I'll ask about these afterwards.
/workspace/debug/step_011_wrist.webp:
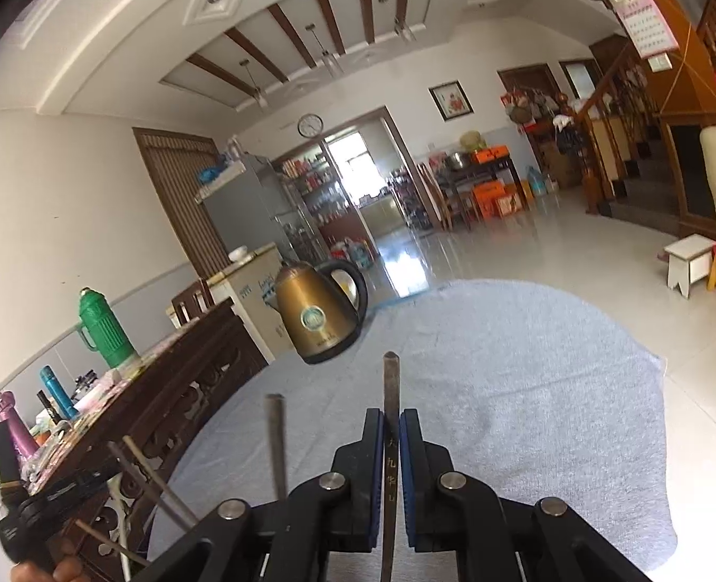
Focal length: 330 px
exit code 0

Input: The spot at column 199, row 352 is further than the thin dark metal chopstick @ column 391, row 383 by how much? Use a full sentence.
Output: The spot at column 199, row 352 is more remote from the camera than the thin dark metal chopstick @ column 391, row 383 by 715 mm.
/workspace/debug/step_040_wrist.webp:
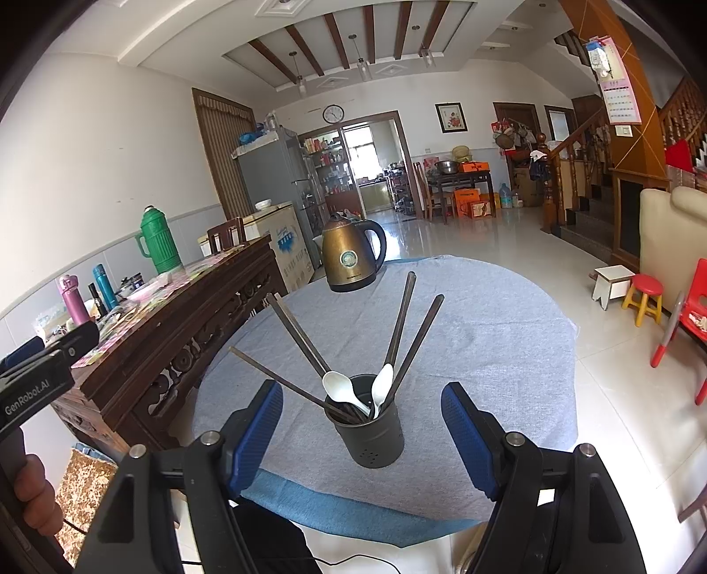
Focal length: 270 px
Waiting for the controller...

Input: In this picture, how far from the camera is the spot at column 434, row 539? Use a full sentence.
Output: Relative to the camera, the spot at column 434, row 539 sits at a depth of 224 mm.
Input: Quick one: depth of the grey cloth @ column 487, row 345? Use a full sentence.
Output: The grey cloth @ column 487, row 345 lies at roughly 460 mm from the camera.
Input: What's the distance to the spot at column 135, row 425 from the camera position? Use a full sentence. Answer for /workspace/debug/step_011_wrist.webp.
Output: The range from the camera to the spot at column 135, row 425 is 538 mm.
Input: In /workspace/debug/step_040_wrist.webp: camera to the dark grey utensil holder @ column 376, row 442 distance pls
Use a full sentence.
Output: Seen from the camera, the dark grey utensil holder @ column 376, row 442 lies at a depth of 283 mm.
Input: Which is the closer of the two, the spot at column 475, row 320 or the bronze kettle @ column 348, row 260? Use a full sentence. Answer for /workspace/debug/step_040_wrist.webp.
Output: Out of the spot at column 475, row 320 and the bronze kettle @ column 348, row 260, closest to the camera is the spot at column 475, row 320.
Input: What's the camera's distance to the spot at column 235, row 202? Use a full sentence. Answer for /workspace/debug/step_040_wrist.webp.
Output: Seen from the camera, the spot at column 235, row 202 lies at a depth of 2654 mm.
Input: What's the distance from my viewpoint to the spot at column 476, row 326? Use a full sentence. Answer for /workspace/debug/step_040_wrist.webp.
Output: Looking through the camera, the spot at column 476, row 326 is about 518 mm away.
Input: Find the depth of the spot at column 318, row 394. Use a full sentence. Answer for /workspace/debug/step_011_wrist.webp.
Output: The distance between the lens and the spot at column 318, row 394 is 579 mm.
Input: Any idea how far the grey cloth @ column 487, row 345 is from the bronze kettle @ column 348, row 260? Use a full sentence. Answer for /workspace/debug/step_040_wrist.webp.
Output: The segment joining the grey cloth @ column 487, row 345 and the bronze kettle @ column 348, row 260 has a length of 482 mm.
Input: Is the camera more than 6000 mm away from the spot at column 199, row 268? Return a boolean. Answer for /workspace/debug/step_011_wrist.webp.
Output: false
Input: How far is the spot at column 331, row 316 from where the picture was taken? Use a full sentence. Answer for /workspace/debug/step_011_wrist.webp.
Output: The spot at column 331, row 316 is at a depth of 701 mm.
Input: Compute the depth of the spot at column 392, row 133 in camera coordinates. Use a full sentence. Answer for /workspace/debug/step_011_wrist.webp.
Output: In camera coordinates, the spot at column 392, row 133 has a depth of 4311 mm.
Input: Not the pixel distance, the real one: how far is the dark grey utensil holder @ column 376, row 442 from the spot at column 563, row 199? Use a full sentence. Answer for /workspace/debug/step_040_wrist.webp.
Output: The vector from the dark grey utensil holder @ column 376, row 442 to the spot at column 563, row 199 has a length of 3410 mm.
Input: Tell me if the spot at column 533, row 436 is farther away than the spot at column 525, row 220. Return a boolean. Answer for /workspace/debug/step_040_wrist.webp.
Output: false
